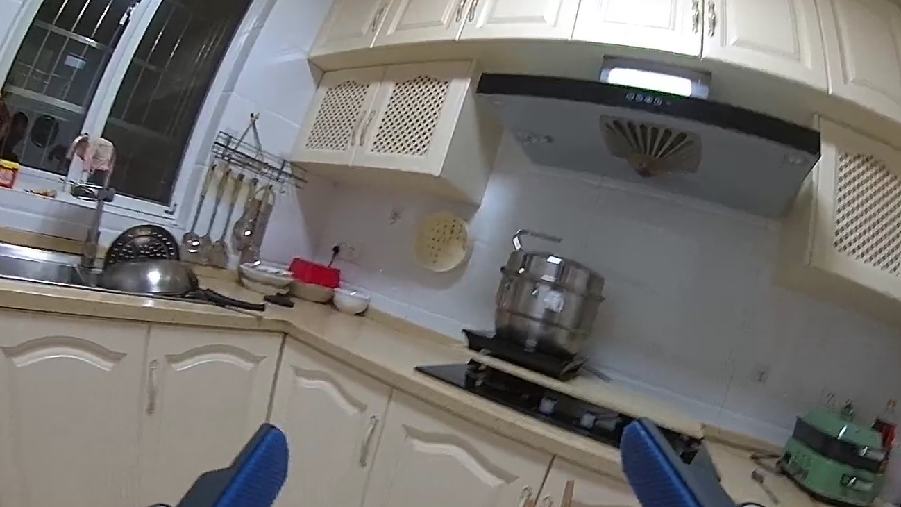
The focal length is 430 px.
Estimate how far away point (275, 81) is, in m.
1.439
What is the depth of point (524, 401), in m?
1.001
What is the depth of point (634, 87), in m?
0.848
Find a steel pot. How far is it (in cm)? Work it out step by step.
Location: (547, 298)
Endpoints: (501, 277), (596, 313)
Apparent size = √((596 - 501)² + (313 - 277)²) = 102 px
Actual size ≈ 27.2 cm
Distance from the camera = focal length × actual size / apparent size = 430 × 27.2 / 102 = 114.7 cm
